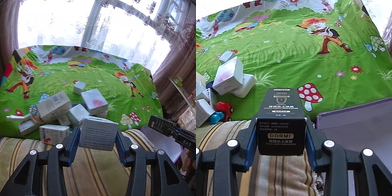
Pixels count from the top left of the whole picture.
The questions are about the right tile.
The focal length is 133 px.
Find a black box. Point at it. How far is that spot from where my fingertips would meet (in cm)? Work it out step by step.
Where the fingertips would meet: at (282, 120), depth ≈ 12.9 cm
Black box: at (281, 122), depth ≈ 9.6 cm
Ahead = object depth - fingertip depth = 9.6 - 12.9 = -3.3 cm
Right of the fingertips ≈ -0.1 cm
Down from the fingertips ≈ -0.8 cm
Straight-line distance = √(ahead² + right² + down²) = √((-3.3)² + (-0.1)² + (-0.8)²) = 3.4 cm
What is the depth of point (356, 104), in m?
0.253
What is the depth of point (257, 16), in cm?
60.8
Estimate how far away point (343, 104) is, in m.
0.259
